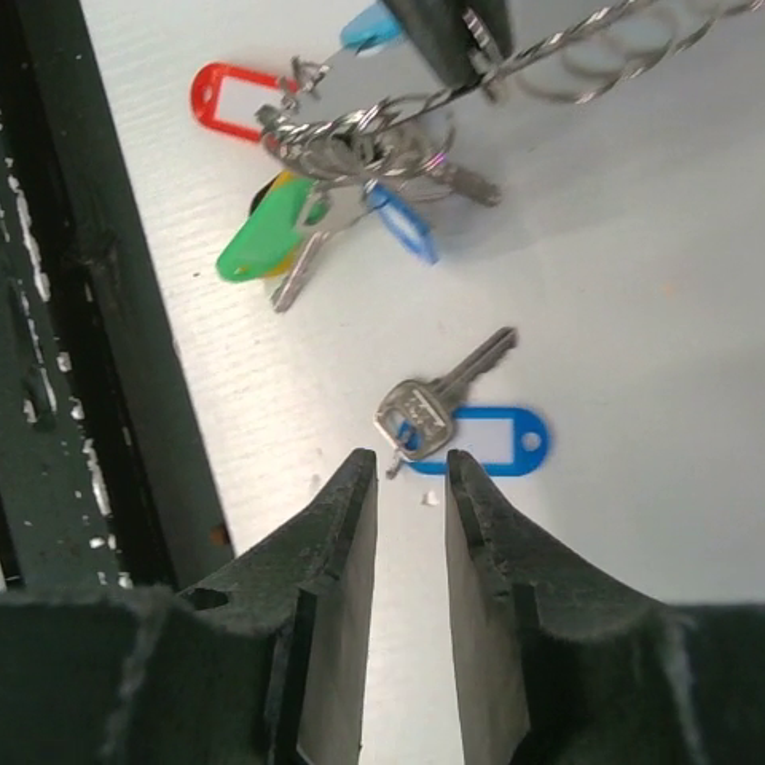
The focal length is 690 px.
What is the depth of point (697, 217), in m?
0.213
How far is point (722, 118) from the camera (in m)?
0.211
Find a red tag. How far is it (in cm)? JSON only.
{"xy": [230, 88], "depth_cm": 23.5}
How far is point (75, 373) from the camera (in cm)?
24.5
